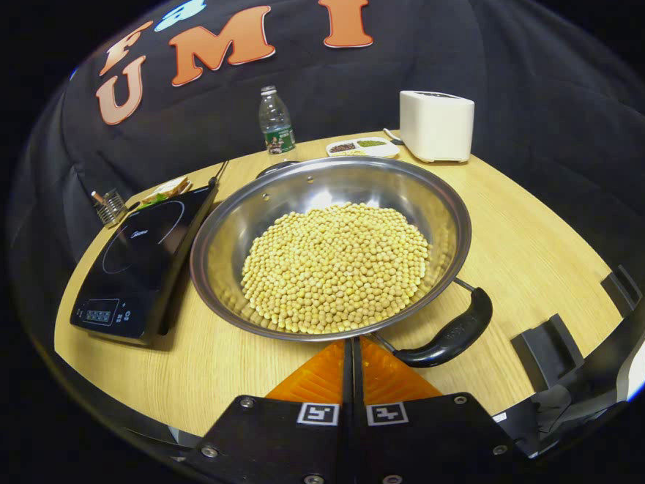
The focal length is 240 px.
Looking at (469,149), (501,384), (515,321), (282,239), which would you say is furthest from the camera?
(469,149)

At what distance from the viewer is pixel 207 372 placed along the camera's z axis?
0.551ft

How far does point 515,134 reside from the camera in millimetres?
533

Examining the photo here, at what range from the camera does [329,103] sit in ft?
2.07

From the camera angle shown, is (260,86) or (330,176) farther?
(260,86)

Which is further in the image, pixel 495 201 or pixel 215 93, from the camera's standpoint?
pixel 215 93

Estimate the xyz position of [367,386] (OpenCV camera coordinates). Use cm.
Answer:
(1.8, 7.4, 8.6)

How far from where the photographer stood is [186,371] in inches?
6.61

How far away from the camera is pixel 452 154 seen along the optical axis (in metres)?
0.38

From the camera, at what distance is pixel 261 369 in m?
0.17

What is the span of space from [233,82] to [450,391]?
2.905ft

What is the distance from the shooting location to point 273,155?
1.436 ft

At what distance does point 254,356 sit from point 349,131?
2.508 feet

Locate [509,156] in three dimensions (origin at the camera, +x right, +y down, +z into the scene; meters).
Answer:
(0.679, -0.363, 0.602)

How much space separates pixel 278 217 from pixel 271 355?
0.594 ft

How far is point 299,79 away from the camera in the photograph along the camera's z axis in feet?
1.85

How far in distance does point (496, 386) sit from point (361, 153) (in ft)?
1.66
